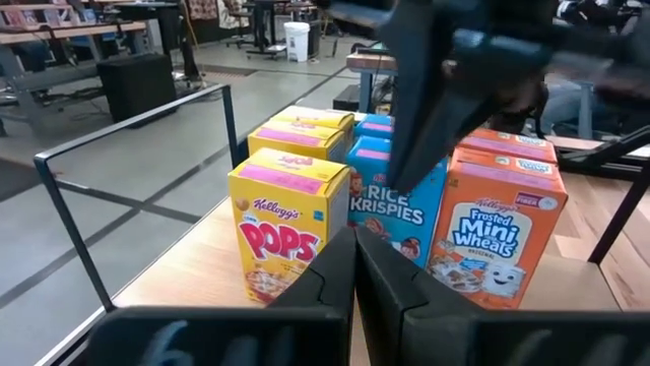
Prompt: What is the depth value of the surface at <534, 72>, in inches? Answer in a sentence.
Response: The surface at <534, 72> is at a depth of 5 inches.

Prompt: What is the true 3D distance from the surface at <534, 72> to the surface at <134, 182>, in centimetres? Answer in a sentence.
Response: distance from the surface at <534, 72> to the surface at <134, 182> is roughly 255 centimetres

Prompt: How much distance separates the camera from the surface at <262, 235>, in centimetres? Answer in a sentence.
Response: Seen from the camera, the surface at <262, 235> lies at a depth of 23 centimetres.

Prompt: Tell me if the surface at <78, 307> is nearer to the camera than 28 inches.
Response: No

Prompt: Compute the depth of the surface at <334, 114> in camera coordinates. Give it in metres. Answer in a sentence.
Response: Along the camera's viewing axis, the surface at <334, 114> is 0.31 metres out.

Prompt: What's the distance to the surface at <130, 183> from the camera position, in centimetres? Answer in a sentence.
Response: The surface at <130, 183> sits 224 centimetres from the camera.

